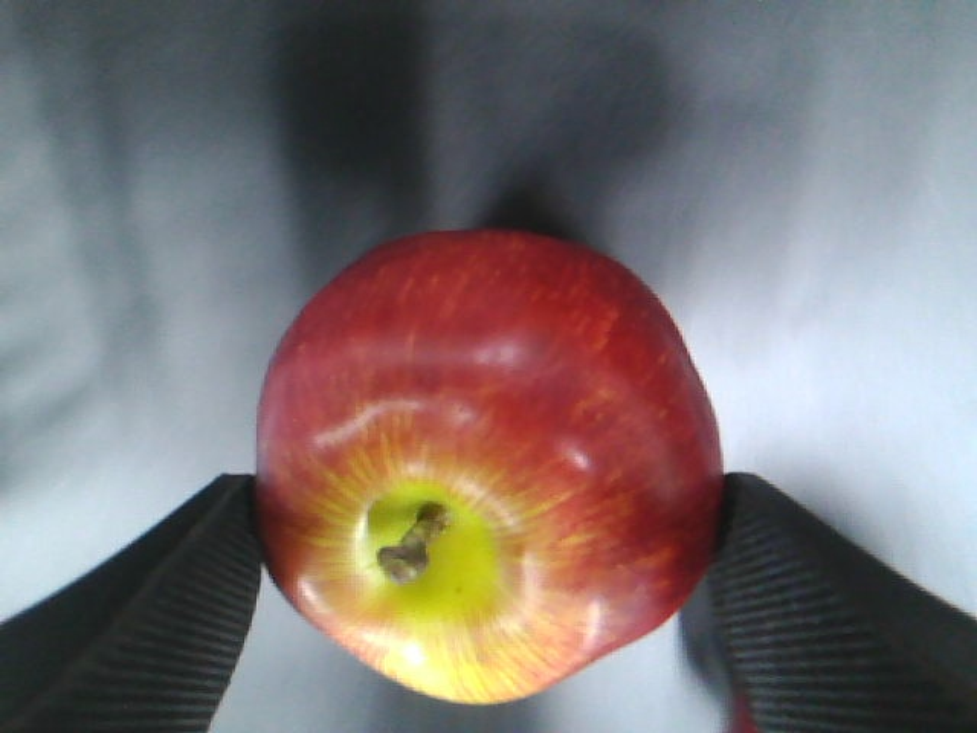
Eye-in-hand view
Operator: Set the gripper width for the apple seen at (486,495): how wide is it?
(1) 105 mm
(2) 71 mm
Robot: (2) 71 mm
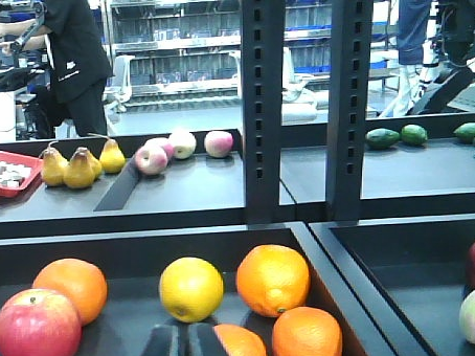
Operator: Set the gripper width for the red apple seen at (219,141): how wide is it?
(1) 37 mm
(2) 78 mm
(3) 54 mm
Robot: (2) 78 mm
